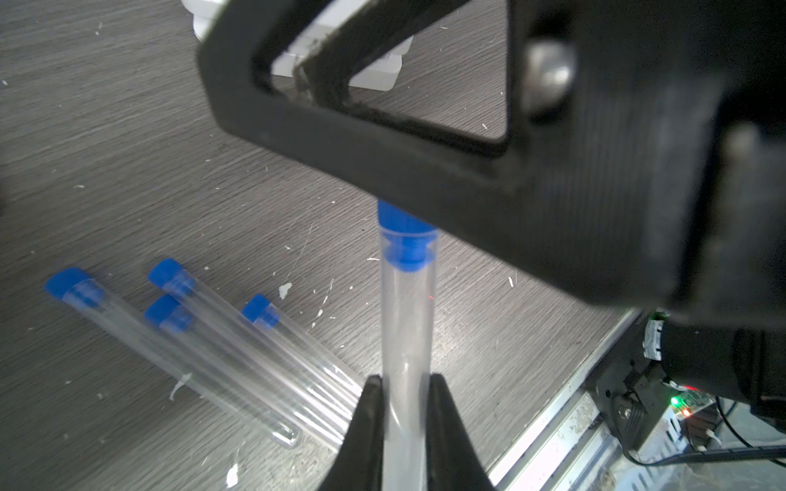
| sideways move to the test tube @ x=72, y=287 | 175 mm left. |
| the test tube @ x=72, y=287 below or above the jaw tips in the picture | Above. |
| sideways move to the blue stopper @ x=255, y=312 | 90 mm left. |
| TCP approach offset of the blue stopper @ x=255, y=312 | 74 mm. |
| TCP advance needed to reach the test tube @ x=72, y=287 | 58 mm. |
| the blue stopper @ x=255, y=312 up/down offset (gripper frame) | 30 mm down. |
